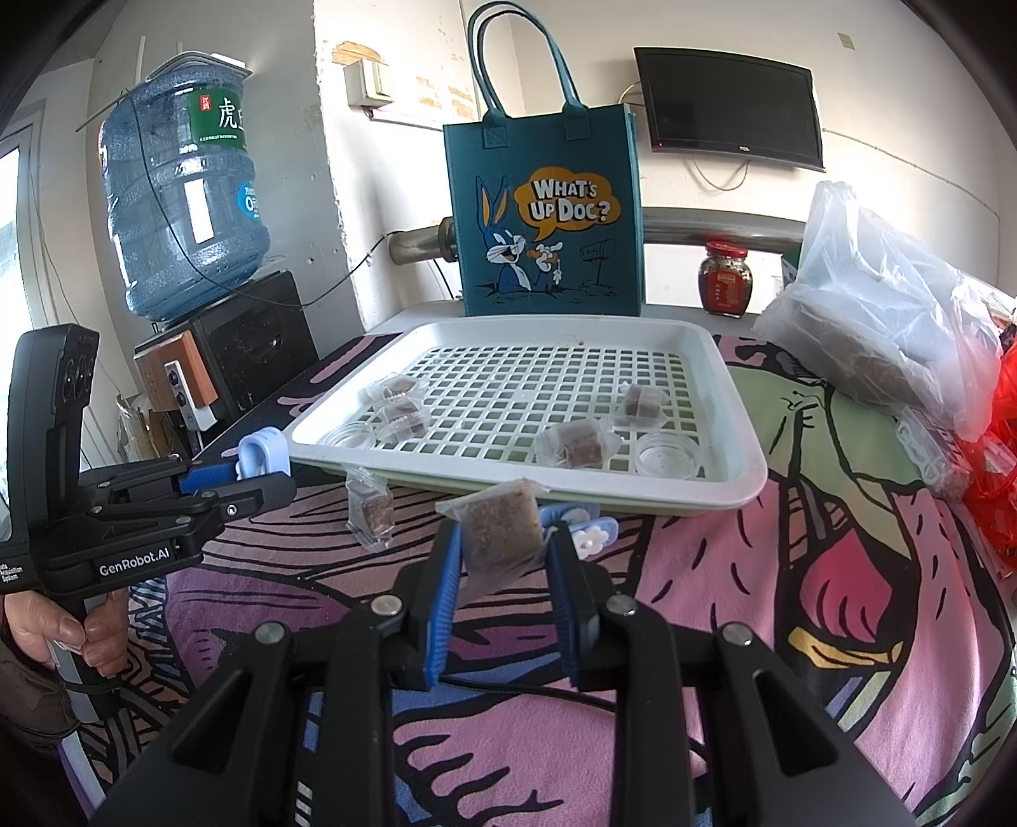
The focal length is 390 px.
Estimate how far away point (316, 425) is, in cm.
28.3
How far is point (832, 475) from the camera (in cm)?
19.2
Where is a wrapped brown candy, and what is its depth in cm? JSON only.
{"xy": [499, 538], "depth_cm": 11.9}
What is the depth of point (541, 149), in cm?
41.5
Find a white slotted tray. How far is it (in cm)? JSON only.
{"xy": [707, 347], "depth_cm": 29.9}
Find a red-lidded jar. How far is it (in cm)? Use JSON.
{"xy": [725, 277], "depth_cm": 44.0}
